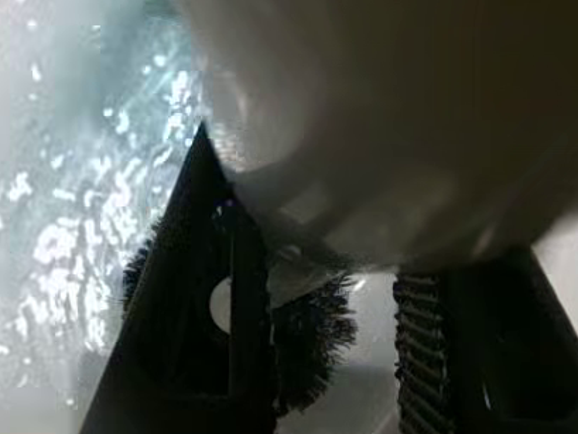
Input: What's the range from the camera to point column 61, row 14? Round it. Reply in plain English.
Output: The distance between the lens and point column 61, row 14 is 0.41 meters.
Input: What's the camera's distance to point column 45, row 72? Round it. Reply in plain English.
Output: Point column 45, row 72 appears at a camera distance of 0.42 meters.
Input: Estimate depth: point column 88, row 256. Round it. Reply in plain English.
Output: The photo places point column 88, row 256 at a depth of 0.43 meters.
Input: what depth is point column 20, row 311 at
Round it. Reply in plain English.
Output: Point column 20, row 311 has a depth from the camera of 0.41 meters.
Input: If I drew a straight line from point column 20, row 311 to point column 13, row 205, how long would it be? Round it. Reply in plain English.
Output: Measured in 3D, the distance from point column 20, row 311 to point column 13, row 205 is 0.05 meters.
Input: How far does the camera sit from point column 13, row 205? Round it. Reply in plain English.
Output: The camera's distance to point column 13, row 205 comes out to 0.42 meters.
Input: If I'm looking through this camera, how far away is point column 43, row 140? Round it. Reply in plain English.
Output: Point column 43, row 140 lies at roughly 0.42 meters from the camera.
